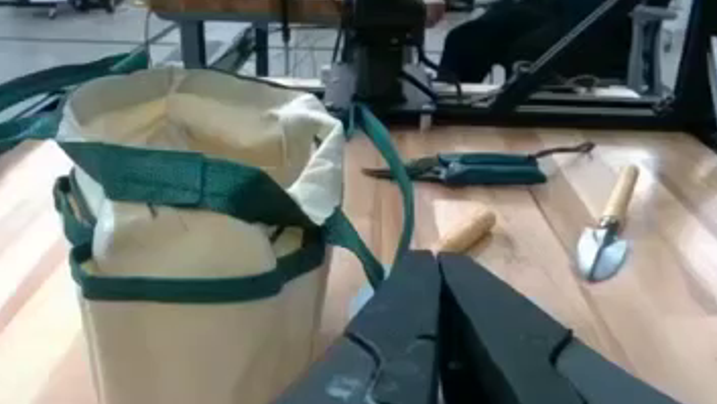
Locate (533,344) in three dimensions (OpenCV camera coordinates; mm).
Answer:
(19, 16, 72)

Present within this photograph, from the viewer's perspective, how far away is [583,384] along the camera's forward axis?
63mm

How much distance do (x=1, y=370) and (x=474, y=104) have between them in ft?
1.833

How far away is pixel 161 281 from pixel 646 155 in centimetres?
60.4

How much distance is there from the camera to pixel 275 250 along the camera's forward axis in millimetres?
261

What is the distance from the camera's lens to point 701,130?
748 mm

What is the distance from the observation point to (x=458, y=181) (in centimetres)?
61.0

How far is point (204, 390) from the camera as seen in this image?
0.829ft

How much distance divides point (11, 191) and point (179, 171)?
1.388ft

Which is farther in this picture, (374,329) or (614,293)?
(614,293)

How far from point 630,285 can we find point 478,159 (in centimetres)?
20.9

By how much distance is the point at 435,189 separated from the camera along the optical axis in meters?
0.605

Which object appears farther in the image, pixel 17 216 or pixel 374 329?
pixel 17 216

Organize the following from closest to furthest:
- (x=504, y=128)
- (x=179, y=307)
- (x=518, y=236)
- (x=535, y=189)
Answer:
(x=179, y=307) < (x=518, y=236) < (x=535, y=189) < (x=504, y=128)

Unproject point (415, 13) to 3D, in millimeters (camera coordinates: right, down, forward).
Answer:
(60, -199, 684)

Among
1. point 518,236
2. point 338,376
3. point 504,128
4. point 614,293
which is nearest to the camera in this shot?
point 338,376

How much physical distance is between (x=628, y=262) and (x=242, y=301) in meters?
0.353

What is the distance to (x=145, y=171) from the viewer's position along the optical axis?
0.232m

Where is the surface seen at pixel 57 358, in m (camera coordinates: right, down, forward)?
(-0.173, 0.090, 0.386)

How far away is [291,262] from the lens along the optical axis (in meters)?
0.259

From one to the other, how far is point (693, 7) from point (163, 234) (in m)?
0.674

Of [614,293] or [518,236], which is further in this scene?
[518,236]

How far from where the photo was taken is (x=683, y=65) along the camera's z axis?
73.2cm
